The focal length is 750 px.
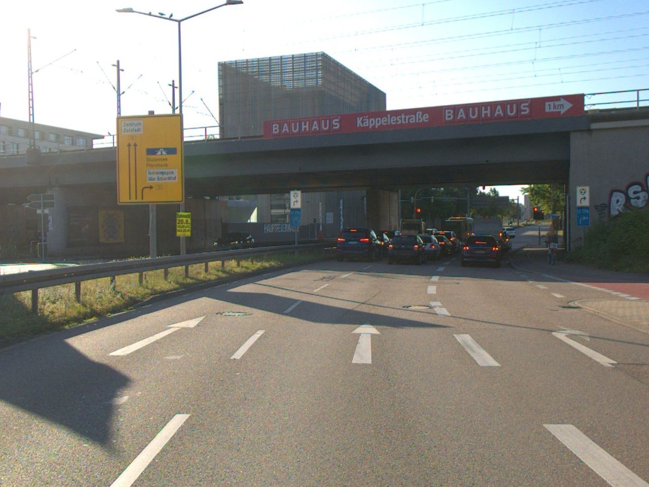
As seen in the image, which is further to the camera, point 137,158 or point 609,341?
point 137,158

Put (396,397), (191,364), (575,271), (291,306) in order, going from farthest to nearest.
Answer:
1. (575,271)
2. (291,306)
3. (191,364)
4. (396,397)

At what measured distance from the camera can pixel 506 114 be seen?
126 ft

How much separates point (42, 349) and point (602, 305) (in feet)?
39.3

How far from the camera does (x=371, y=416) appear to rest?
6.59 metres

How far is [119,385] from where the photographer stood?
7649 mm

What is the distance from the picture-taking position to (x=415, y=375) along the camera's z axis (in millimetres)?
8710

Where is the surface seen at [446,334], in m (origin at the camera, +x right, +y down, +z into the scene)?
(1.95, 1.39, 12.11)

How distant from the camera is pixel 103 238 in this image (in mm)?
58471

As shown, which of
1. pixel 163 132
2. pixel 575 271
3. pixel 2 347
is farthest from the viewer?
pixel 575 271

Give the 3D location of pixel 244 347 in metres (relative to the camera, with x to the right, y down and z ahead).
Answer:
(-1.11, 1.37, 10.38)

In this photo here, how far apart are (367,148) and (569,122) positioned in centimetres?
1173

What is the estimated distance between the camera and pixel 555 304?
17965 millimetres

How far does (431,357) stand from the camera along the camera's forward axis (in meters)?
9.99

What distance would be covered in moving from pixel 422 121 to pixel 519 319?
89.0 feet

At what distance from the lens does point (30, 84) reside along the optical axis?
51572mm

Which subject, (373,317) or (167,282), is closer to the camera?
(373,317)

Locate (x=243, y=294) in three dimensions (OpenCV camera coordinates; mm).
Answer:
(-2101, 1248, 19297)

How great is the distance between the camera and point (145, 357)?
9.32 meters

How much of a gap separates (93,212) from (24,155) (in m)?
6.64

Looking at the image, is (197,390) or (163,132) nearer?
(197,390)

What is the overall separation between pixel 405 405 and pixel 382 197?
5816 cm

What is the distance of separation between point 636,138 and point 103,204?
39.4 m
